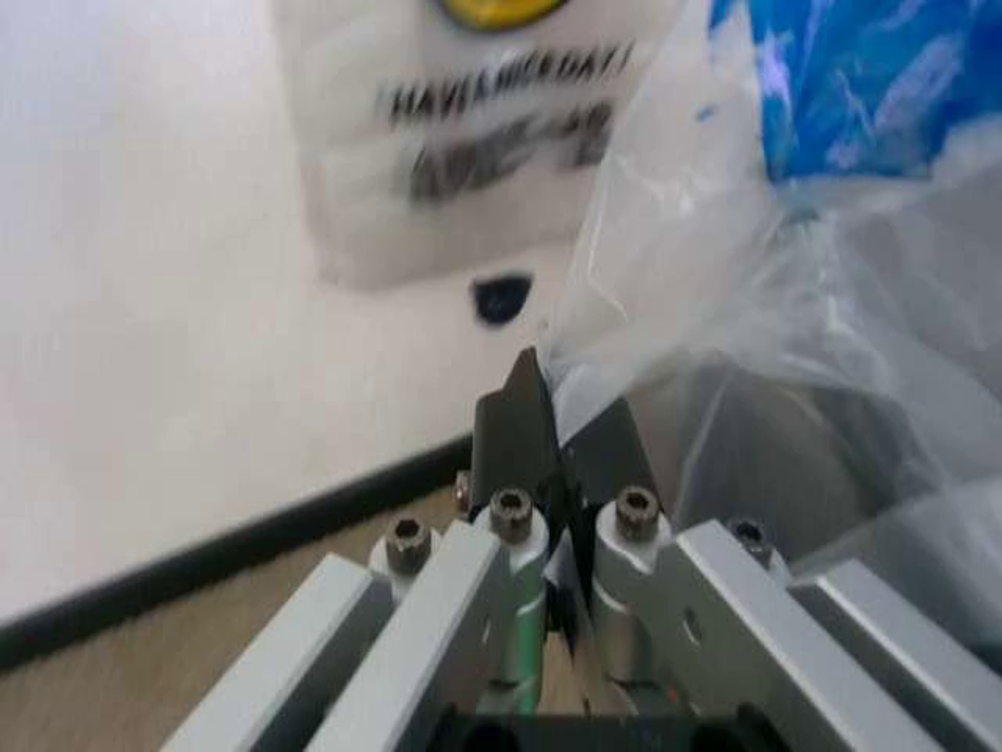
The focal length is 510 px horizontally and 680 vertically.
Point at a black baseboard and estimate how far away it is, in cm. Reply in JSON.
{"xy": [60, 625], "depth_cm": 49.6}
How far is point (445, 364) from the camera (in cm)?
52.6
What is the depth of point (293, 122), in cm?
36.1
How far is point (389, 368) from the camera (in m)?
0.502
